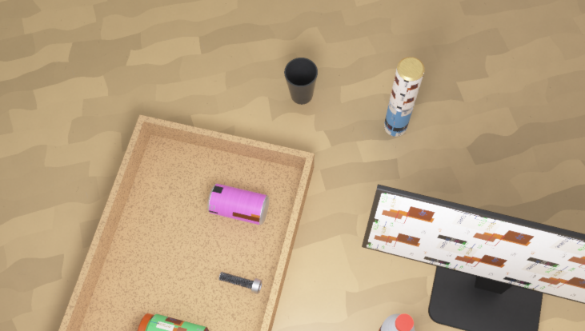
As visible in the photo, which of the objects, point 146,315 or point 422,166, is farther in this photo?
point 422,166

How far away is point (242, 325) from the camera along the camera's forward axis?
4.498ft

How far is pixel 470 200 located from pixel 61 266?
0.90 m

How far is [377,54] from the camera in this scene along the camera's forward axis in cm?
160.2

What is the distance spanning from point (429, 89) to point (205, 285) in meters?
0.68

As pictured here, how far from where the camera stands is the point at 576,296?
3.960 ft

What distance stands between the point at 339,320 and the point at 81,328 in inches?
21.11

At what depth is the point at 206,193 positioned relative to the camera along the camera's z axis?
148.0 cm

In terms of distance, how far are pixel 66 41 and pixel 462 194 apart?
3.346ft

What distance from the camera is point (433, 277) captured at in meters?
1.40

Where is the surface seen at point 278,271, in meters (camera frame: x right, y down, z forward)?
(-0.029, 0.213, 1.338)

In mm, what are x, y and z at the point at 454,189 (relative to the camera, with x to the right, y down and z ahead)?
(358, 52, 1470)

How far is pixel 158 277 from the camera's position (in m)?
1.41

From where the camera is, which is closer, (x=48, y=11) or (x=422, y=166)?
(x=422, y=166)

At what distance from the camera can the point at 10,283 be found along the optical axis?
1421 mm

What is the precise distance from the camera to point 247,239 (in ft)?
4.72
